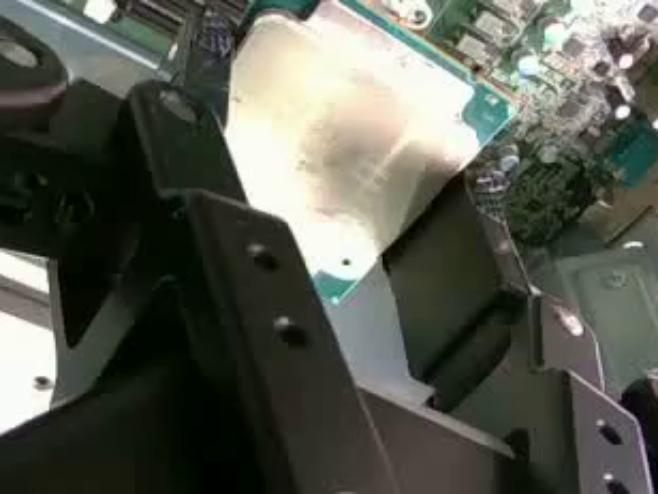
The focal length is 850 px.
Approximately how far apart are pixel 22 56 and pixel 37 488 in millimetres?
62

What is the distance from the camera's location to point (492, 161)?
367mm

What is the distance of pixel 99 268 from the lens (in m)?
0.115

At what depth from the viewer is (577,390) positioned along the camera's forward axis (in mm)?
110

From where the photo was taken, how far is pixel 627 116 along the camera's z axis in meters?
0.359

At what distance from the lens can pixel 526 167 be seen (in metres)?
0.374

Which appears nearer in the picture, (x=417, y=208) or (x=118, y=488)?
(x=118, y=488)

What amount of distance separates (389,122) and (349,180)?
1.3cm

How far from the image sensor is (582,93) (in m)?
0.352

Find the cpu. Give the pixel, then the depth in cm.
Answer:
(353, 112), 15.6 cm

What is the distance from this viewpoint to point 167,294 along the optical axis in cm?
9.5

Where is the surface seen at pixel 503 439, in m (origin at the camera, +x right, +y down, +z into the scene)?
(0.022, 0.025, 0.108)

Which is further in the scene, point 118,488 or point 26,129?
point 26,129

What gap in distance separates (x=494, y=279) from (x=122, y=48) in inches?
8.95

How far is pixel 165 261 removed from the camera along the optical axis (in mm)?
97

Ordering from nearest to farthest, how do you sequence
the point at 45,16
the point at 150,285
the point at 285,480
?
the point at 285,480
the point at 150,285
the point at 45,16

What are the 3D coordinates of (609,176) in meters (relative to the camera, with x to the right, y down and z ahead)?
(0.118, -0.029, 0.372)

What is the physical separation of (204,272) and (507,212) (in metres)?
0.315
